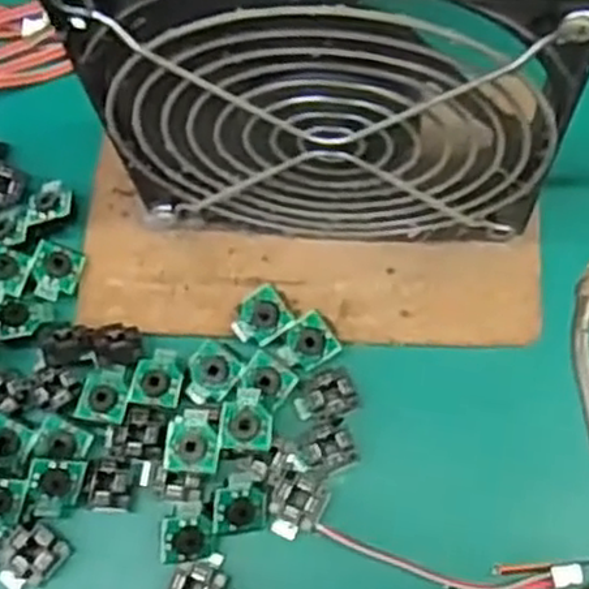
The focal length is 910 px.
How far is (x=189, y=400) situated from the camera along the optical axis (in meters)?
0.273

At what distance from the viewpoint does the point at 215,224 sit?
29.5 cm

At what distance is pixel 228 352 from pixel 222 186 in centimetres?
5.0

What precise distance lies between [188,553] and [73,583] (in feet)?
0.118

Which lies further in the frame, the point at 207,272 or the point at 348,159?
the point at 207,272

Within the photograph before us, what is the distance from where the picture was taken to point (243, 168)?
9.85 inches

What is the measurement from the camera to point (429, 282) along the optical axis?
0.284 metres

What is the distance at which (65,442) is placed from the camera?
0.873 ft

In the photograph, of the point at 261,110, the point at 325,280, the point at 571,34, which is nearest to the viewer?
the point at 571,34

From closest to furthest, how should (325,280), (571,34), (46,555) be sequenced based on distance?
1. (571,34)
2. (46,555)
3. (325,280)

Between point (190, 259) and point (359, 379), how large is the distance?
66mm

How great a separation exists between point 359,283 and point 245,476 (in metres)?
0.070

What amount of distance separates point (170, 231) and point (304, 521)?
0.102 meters

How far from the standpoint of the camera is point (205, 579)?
0.829 feet

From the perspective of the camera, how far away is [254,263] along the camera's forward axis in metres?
0.291

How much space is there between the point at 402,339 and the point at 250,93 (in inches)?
3.85

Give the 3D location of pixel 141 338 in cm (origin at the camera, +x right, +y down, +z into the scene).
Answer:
(-4.6, 1.3, 27.7)

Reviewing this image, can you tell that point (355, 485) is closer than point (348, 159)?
No

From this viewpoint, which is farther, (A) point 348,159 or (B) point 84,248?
(B) point 84,248

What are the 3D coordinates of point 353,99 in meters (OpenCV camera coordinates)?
(0.015, -0.048, 0.220)

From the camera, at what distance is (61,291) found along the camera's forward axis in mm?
286

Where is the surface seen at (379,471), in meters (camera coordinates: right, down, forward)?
(0.026, 0.054, 0.279)

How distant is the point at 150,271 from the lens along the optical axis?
0.960 ft
